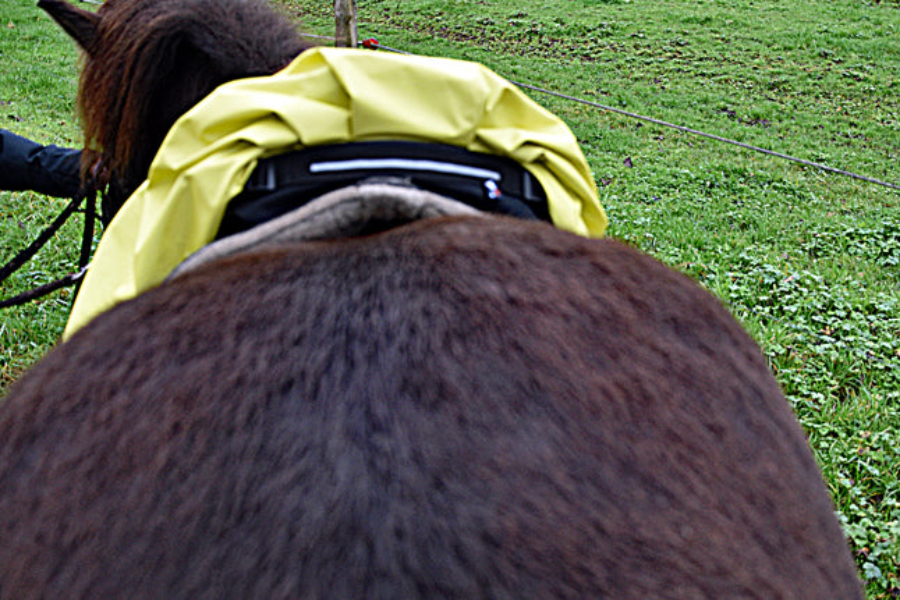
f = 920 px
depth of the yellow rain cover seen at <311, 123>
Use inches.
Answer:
38.8
